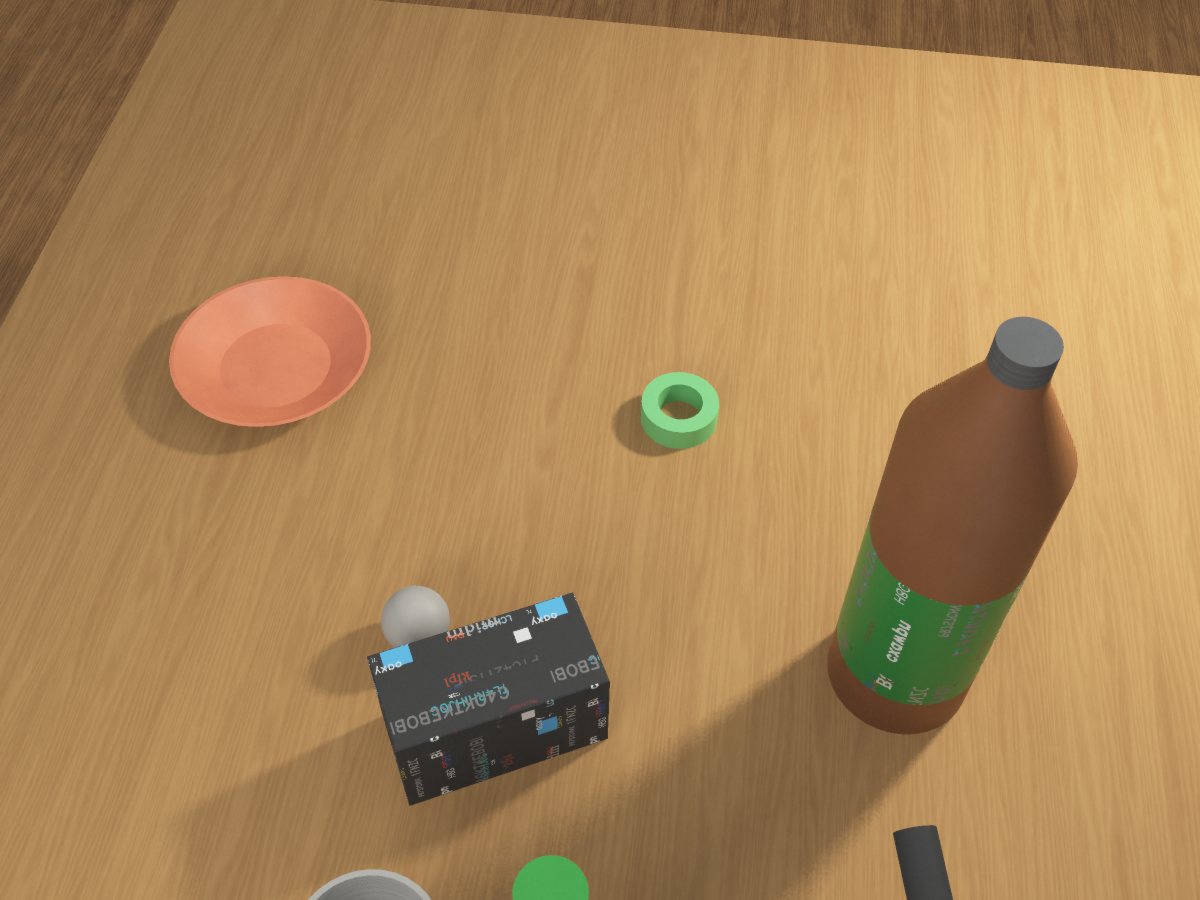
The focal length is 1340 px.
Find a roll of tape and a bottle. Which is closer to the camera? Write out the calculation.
Roll of tape: pixel (679, 428), depth ≈ 93.4 cm
Bottle: pixel (953, 533), depth ≈ 64.7 cm
Comparison: 64.7 < 93.4
Closer: bottle
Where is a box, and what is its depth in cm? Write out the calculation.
Location: (492, 697)
Edge pixels: (387, 731), (602, 664)
Size in pixels = √((602 − 387)² + (731 − 664)²) = 225 px
Actual size ≈ 12.5 cm
Depth = focal length × actual size ÷ size in pixels = 1340 × 12.5 ÷ 225 = 74.4 cm
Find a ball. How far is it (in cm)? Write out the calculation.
Location: (414, 615)
Edge pixels: (381, 623), (445, 603)
Size in pixels = √((445 − 381)² + (623 − 603)²) = 67 px
Actual size ≈ 4.1 cm
Depth = focal length × actual size ÷ size in pixels = 1340 × 4.1 ÷ 67 = 82.0 cm
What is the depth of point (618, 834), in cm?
77.7
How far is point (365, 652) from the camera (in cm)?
84.7
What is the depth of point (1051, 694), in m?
0.835
